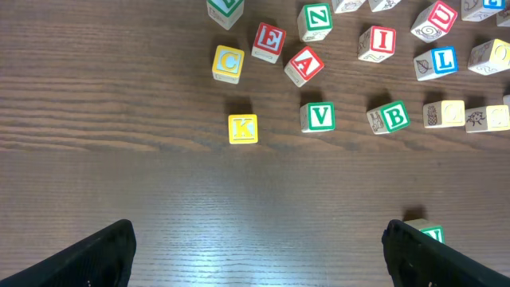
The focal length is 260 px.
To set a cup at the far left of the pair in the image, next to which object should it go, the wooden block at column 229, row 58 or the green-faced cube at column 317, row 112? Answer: the wooden block
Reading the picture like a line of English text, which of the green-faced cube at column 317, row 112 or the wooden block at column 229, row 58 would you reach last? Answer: the green-faced cube
